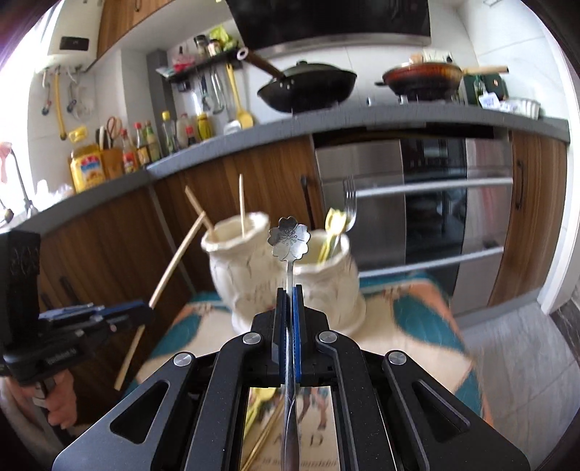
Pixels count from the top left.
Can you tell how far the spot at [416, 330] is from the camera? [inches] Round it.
9 in
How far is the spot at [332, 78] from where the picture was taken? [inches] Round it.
21 in
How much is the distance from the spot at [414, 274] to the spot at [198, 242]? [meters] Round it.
0.56 m
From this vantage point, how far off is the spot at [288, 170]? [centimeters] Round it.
49 cm
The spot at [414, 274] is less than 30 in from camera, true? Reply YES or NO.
YES
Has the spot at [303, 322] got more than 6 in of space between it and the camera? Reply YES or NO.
NO
